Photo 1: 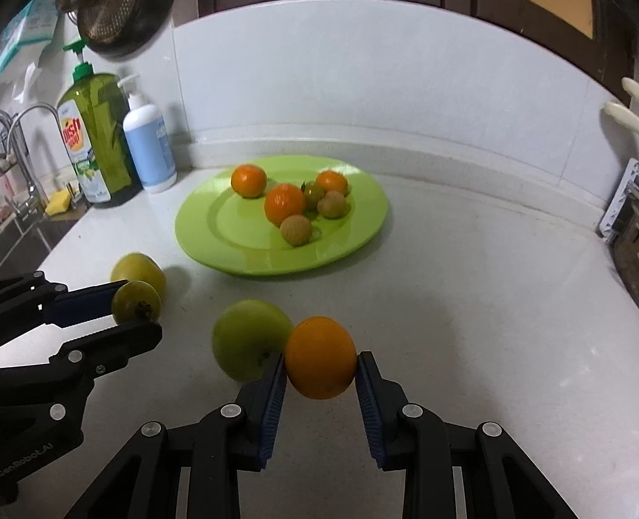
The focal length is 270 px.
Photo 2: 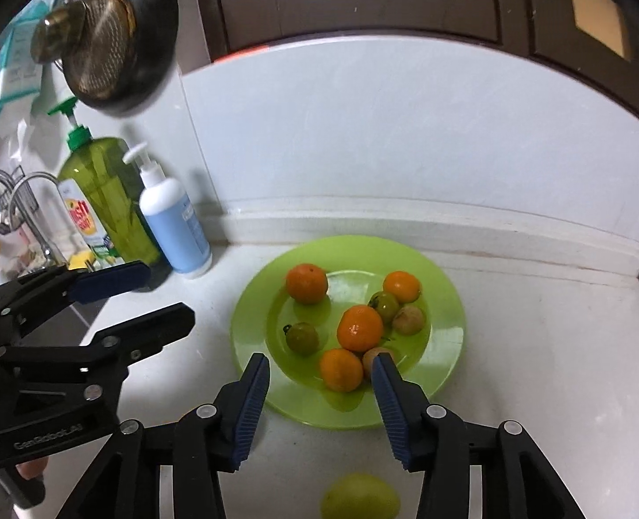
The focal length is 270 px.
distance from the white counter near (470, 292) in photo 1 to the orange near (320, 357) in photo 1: 6.5 inches
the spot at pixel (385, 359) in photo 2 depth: 4.1 inches
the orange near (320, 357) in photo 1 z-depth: 4.0 inches
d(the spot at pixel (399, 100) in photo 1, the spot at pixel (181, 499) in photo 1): 17.0 inches
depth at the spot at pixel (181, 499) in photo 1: 3.7 inches
